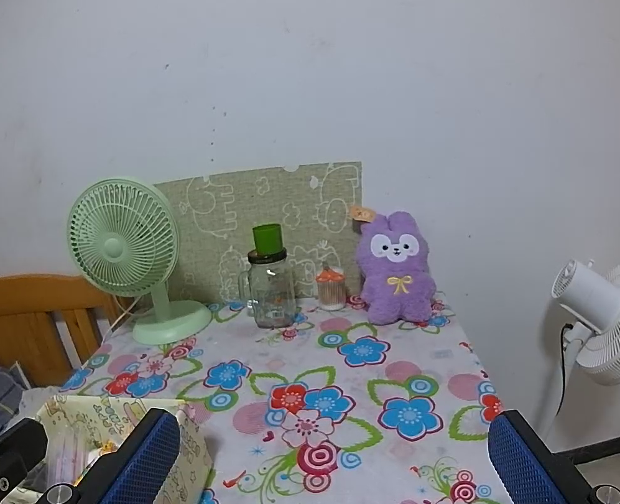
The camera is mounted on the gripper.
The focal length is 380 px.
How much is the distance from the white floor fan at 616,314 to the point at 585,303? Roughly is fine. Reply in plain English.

79 millimeters

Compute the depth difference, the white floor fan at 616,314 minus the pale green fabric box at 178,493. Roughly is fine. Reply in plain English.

292 millimeters more distance.

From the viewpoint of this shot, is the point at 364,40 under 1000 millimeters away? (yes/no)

yes

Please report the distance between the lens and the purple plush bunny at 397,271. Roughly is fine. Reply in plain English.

Approximately 677 millimeters.

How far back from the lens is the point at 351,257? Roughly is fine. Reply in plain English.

That's 809 millimeters.

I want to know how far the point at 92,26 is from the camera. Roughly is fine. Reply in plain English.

The point at 92,26 sits about 686 millimeters away.

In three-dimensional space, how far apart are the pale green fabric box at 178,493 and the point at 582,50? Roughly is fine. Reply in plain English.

Somewhere around 1060 millimeters.

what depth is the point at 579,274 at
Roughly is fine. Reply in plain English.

Looks like 608 millimeters.

